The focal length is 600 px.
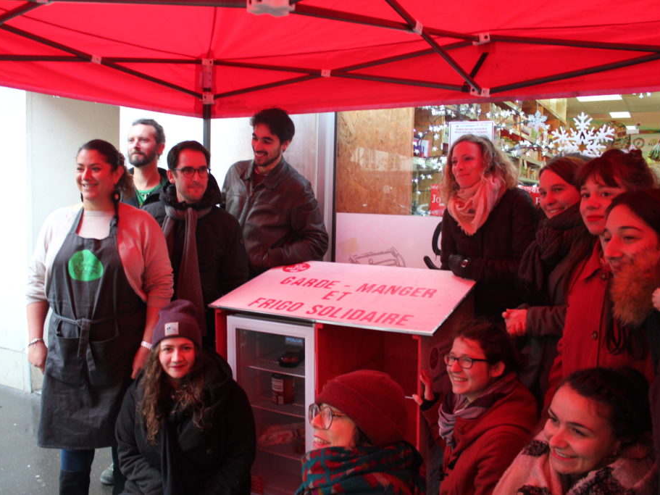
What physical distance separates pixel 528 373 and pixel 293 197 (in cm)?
189

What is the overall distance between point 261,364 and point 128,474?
1.04 m

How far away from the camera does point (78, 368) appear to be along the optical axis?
9.34 ft

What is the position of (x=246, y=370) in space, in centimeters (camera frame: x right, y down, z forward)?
(-50, 74, 361)

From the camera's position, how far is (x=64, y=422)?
287 cm

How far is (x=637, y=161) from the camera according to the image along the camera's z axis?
87.7 inches

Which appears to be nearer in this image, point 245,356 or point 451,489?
point 451,489

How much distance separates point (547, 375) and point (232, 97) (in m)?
2.86

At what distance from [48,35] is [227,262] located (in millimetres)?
1581

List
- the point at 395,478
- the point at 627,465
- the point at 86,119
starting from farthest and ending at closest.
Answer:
the point at 86,119, the point at 395,478, the point at 627,465

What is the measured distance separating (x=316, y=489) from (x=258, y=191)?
7.38 feet

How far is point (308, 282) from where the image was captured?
11.7 feet

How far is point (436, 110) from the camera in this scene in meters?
4.70

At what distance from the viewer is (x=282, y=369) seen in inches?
141

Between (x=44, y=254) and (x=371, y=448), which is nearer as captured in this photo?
(x=371, y=448)

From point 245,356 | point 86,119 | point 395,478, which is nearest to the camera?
point 395,478

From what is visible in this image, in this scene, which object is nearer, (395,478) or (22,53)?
(395,478)

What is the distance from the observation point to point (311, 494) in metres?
2.11

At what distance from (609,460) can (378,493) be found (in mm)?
719

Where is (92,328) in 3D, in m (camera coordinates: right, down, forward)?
(-1.13, 0.38, 2.85)

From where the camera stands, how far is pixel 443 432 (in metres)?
2.44

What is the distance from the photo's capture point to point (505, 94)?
3.29 meters

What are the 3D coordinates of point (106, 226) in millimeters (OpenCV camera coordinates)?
(-1092, -102, 2933)
